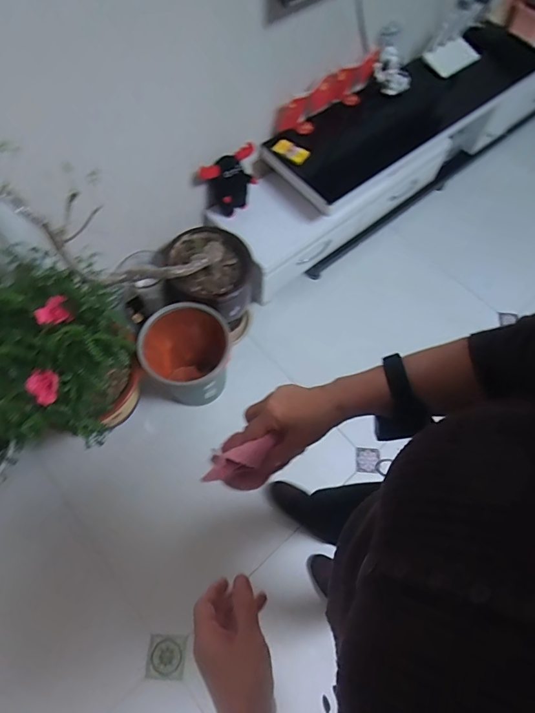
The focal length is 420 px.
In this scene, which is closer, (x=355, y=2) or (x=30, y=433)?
(x=30, y=433)

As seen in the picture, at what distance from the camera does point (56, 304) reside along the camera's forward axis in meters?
0.969

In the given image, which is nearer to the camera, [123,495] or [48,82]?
[48,82]

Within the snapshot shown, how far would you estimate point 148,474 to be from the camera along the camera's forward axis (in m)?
1.637

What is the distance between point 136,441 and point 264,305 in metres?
0.732

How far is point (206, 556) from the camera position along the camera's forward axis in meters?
1.540

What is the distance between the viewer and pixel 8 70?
118.3 cm

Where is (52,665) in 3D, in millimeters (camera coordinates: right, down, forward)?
(-736, 1059, 1425)

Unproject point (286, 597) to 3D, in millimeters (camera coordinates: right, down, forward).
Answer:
(55, 697, 1204)

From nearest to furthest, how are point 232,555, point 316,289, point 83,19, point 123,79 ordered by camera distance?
point 83,19, point 123,79, point 232,555, point 316,289

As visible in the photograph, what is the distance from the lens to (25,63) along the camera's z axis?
3.841 ft

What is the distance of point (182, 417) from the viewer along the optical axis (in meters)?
1.660

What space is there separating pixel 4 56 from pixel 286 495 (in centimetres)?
149.6

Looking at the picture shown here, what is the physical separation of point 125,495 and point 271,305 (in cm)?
92.6

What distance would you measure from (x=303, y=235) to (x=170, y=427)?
3.005 feet

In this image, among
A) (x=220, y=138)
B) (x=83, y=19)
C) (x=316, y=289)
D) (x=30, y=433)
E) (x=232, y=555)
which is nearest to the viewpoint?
(x=30, y=433)

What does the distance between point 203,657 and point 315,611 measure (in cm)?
97.2

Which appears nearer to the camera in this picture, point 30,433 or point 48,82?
point 30,433

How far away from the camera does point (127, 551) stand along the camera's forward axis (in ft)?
4.932

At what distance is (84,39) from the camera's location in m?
1.098

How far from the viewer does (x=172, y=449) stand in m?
1.663

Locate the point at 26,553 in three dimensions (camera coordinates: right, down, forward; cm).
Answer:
(-89.3, 73.2, 154.3)

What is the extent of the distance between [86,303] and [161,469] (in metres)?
0.878
